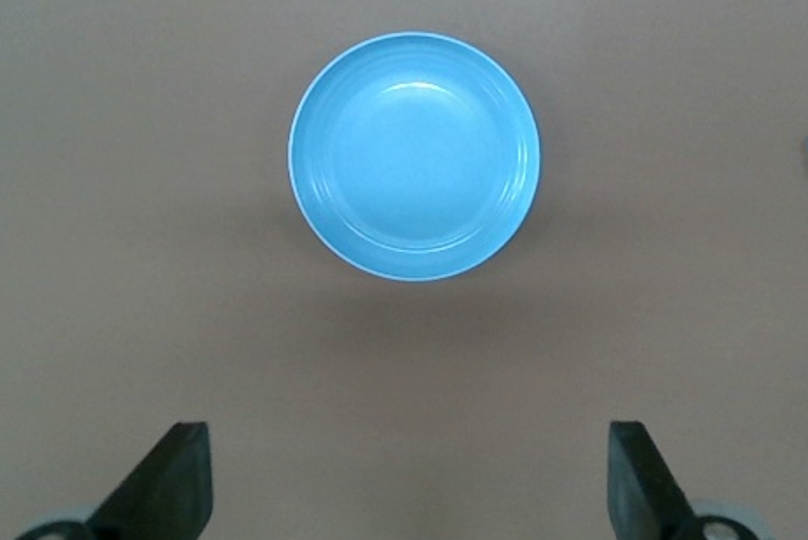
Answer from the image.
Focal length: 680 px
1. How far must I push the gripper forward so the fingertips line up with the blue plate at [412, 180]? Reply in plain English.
Along the tool axis, the blue plate sits beyond the tool tip by 39.2 cm.
